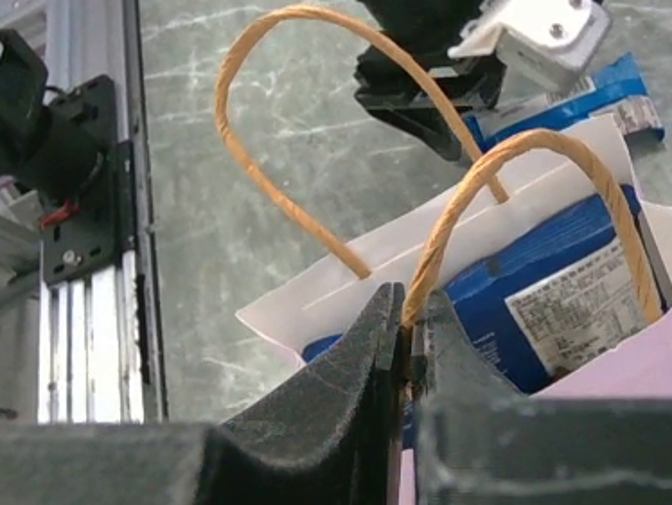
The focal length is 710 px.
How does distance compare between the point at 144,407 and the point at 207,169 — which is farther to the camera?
the point at 207,169

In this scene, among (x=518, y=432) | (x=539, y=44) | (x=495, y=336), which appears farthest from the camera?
(x=539, y=44)

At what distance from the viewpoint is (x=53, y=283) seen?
0.60 m

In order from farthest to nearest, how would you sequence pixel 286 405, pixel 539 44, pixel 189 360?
pixel 189 360
pixel 539 44
pixel 286 405

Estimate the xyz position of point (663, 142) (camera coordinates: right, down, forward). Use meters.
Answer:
(0.205, -0.068, 0.415)

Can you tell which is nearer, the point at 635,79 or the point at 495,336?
the point at 495,336

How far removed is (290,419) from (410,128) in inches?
14.14

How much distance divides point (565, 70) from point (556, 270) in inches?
4.98

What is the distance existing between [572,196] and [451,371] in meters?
0.15

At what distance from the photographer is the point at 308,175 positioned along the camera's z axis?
0.54 m

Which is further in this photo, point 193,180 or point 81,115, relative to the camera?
point 81,115

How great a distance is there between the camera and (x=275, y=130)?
1.863ft

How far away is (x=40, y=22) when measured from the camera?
0.79m

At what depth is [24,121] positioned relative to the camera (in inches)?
21.42

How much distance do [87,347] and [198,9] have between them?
322mm

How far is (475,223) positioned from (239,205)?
34.4 cm

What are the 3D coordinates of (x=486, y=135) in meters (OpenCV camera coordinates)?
(0.099, -0.077, 0.457)

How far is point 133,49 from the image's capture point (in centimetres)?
69.2

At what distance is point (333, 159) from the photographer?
53.0cm

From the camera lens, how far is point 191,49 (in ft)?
2.15

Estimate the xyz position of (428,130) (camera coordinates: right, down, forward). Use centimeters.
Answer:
(5.5, -7.3, 41.6)

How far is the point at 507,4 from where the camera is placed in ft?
1.02

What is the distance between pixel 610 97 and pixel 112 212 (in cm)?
39.7
